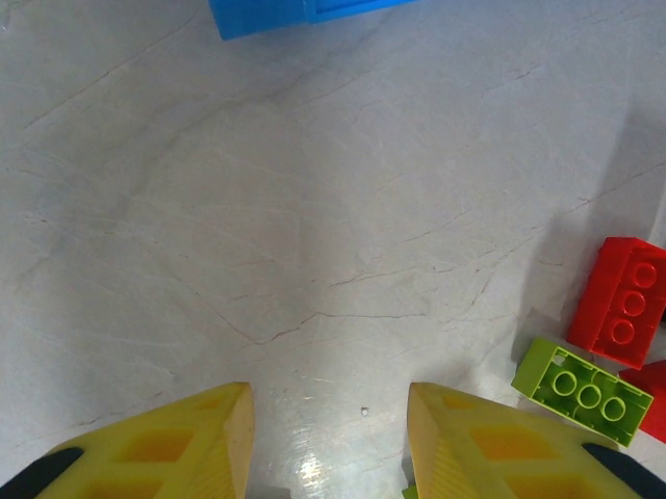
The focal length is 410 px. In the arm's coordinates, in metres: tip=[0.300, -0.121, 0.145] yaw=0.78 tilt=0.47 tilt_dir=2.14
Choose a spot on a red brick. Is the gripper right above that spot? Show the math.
Red brick: at (624, 301)
Where the gripper would land: (303, 316)
Offset right in the image ≈ 0.168 m
Offset up in the image ≈ 0.007 m
Image right, in the arm's axes = (cos(yaw), sin(yaw)) = (cos(0.78), sin(0.78)) = (0.711, 0.703)
Image up, in the arm's axes = (-sin(yaw), cos(yaw)) = (-0.703, 0.711)
Move = offset right × image right + offset up × image up = 0.168 × (0.711, 0.703) + 0.007 × (-0.703, 0.711) = (0.115, 0.123) m
Target = tip + move = (0.300, -0.121) + (0.115, 0.123) = (0.415, 0.002) m
Length of the move = √(0.115² + 0.123²) = 0.168 m
Lined up (within 0.02 m)? 0.168 ≥ 0.02, so no
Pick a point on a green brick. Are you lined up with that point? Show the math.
Green brick: at (584, 378)
Where the gripper would land: (303, 316)
Offset right in the image ≈ 0.149 m
Offset up in the image ≈ -0.035 m
Image right, in the arm's axes = (cos(yaw), sin(yaw)) = (cos(0.78), sin(0.78)) = (0.711, 0.703)
Image up, in the arm's axes = (-sin(yaw), cos(yaw)) = (-0.703, 0.711)
Move = offset right × image right + offset up × image up = 0.149 × (0.711, 0.703) + (-0.035) × (-0.703, 0.711) = (0.131, 0.080) m
Target = tip + move = (0.300, -0.121) + (0.131, 0.080) = (0.431, -0.041) m
Length of the move = √(0.131² + 0.080²) = 0.153 m
Lined up (within 0.02 m)? 0.153 ≥ 0.02, so no
